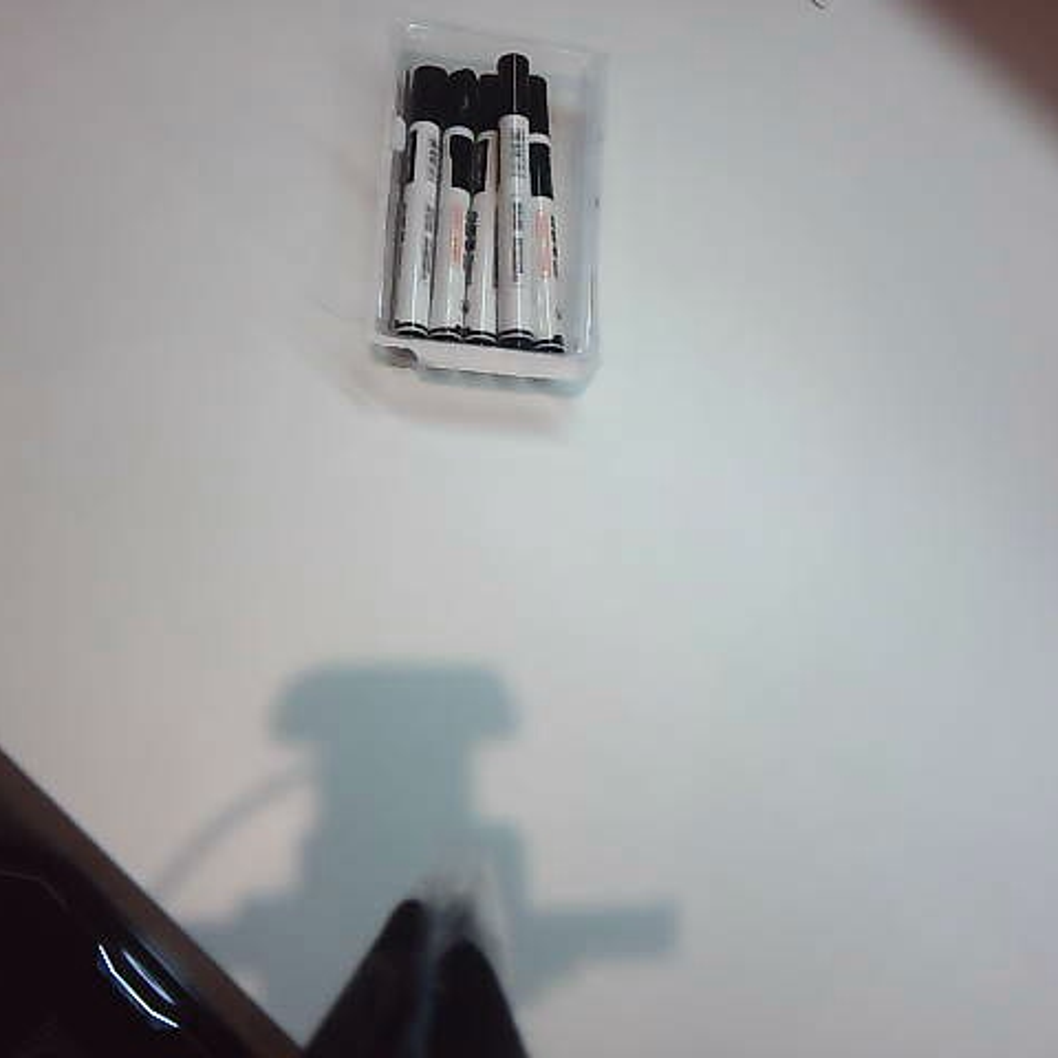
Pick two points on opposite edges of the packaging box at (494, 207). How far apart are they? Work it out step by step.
Physical size ≈ 10.4 cm
Endpoints: (381, 203), (597, 212)
Apparent size = √((597 - 381)² + (212 - 203)²) = 216 px
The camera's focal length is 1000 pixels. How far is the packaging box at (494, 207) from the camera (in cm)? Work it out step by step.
Depth = focal length × physical size / apparent size = 1000 × 10.4 / 216 = 48.1 cm
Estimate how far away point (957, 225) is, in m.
0.53
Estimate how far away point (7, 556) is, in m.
0.40
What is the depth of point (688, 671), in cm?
43.9
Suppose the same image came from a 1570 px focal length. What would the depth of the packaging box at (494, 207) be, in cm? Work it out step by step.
Depth = focal length × physical size / apparent size = 1570 × 10.4 / 216 = 75.6 cm
